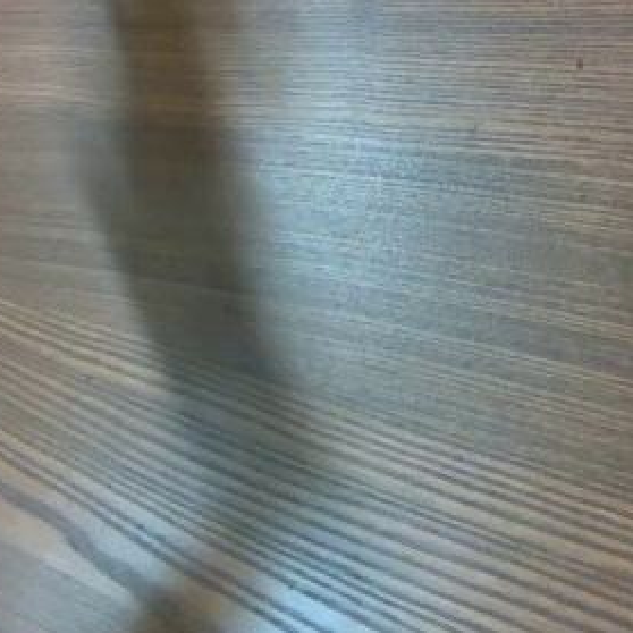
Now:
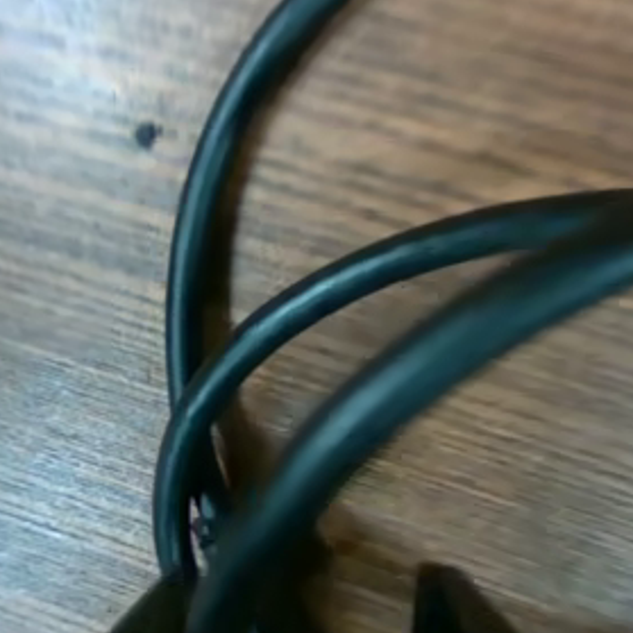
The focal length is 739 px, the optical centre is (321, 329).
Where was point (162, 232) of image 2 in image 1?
out of view
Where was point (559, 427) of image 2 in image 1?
out of view
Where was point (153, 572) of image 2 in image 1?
out of view
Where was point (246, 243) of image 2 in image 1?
out of view
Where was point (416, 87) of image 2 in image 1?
out of view
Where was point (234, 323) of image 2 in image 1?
out of view
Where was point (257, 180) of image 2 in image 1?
out of view
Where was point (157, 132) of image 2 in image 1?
out of view
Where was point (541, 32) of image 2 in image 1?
out of view
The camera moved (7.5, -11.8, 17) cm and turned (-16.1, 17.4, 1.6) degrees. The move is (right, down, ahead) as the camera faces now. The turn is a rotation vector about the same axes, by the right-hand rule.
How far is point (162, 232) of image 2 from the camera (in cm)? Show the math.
Same point in image 1: out of view, so can't triangulate
Estimated depth: about 11.0 cm
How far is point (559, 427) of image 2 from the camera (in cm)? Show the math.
Same point in image 1: out of view, so can't triangulate
Estimated depth: about 10.6 cm
